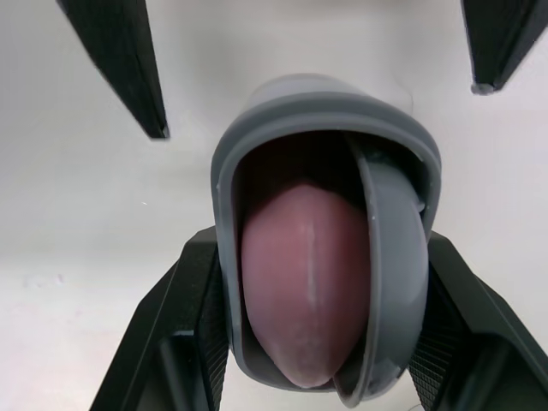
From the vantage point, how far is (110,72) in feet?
0.239

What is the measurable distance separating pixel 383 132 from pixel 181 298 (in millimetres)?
45

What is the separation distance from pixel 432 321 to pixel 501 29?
69 millimetres

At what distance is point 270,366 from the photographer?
0.229 ft

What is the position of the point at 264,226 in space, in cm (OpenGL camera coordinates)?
(-0.2, -0.4, -6.1)

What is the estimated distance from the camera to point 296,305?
0.184 feet

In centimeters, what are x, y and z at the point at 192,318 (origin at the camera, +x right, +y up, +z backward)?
(-1.4, -1.9, -5.6)

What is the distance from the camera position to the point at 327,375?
6.1 centimetres

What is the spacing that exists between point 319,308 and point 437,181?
33 millimetres

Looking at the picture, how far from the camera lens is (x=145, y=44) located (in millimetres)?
73

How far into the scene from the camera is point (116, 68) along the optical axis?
2.81 inches

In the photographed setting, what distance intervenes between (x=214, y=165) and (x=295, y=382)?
0.044 m

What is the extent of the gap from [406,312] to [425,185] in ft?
0.080

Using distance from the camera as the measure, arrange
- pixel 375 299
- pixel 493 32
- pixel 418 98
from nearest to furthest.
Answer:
1. pixel 375 299
2. pixel 493 32
3. pixel 418 98

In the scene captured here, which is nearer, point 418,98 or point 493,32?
point 493,32

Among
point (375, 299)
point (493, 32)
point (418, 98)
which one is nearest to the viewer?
point (375, 299)

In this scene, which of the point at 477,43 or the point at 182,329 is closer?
the point at 182,329

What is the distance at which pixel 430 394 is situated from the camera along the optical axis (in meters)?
0.064

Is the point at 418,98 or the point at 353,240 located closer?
the point at 353,240

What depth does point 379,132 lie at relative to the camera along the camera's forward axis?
0.056m

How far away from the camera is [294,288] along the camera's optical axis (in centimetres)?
5.6

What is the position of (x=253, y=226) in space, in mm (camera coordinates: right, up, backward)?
(-4, -4, -62)
